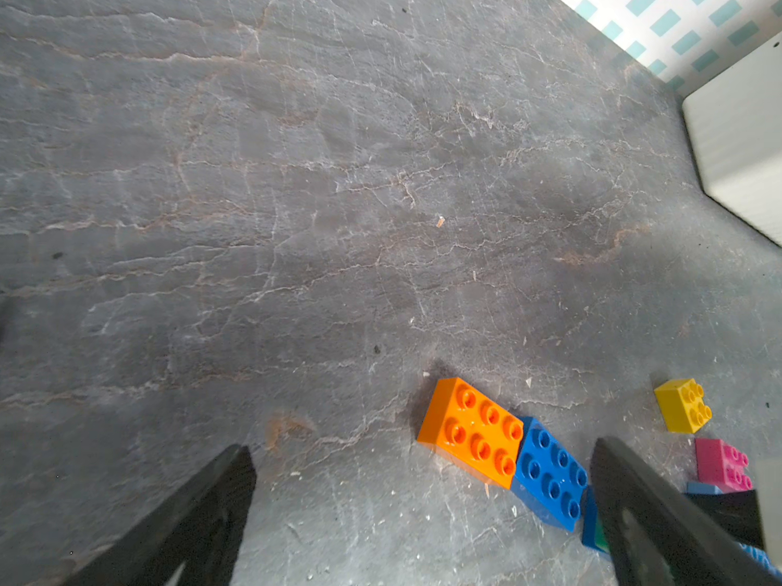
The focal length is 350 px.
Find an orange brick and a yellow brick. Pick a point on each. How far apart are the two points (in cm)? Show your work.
Orange brick: pixel (471, 430), depth ≈ 17.1 cm
Yellow brick: pixel (686, 411), depth ≈ 27.3 cm
Gap in the image plane ≈ 18.6 cm
Depth gap = 27.3 - 17.1 = 10.2 cm
Distance = √(gap in the image plane² + depth gap²) = √(18.6² + 10.2²) = 21.2 cm
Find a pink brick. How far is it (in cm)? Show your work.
Location: (721, 458)
Opposite edges: (697, 466), (748, 462)
Size in the image = √((748 - 697)² + (466 - 462)²) = 51 px
Actual size ≈ 4.0 cm
Distance from the camera = focal length × actual size / size in the image = 350 × 4.0 / 51 = 27.5 cm
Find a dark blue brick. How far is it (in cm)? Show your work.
Location: (550, 478)
Opposite edges: (522, 500), (570, 454)
Size in the image = √((570 - 522)² + (500 - 454)²) = 66 px
Actual size ≈ 3.6 cm
Distance from the camera = focal length × actual size / size in the image = 350 × 3.6 / 66 = 19.1 cm
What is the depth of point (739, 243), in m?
0.499
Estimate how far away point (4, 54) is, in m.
0.137
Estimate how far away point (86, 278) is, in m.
0.130
